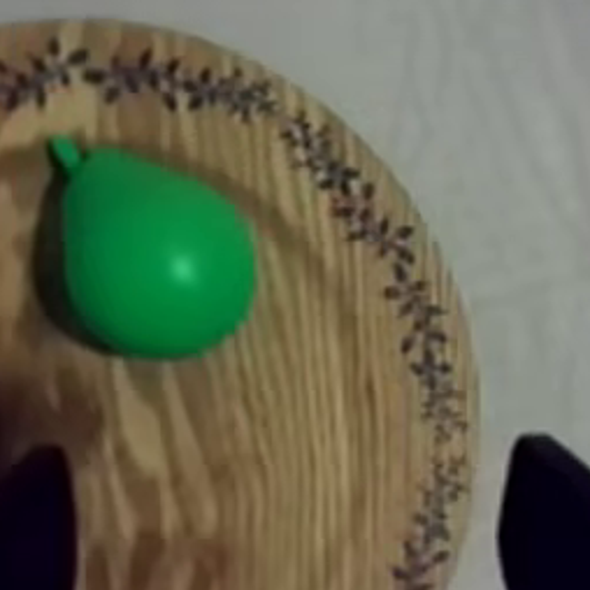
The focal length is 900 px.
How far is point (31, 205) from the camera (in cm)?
33.8
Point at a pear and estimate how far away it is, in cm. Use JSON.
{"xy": [149, 252], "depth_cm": 31.3}
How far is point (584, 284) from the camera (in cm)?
43.9
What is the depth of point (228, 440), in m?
0.352
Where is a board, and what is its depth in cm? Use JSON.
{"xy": [258, 470], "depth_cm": 35.4}
